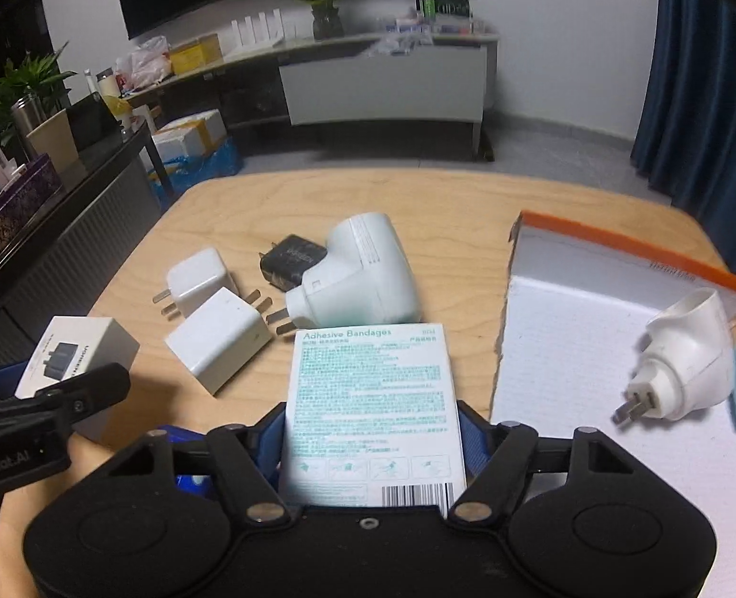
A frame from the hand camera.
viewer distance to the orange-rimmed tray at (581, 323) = 182 mm.
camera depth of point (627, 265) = 171 mm.
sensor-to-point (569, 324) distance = 183 mm.
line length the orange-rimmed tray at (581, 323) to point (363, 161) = 1105 mm.
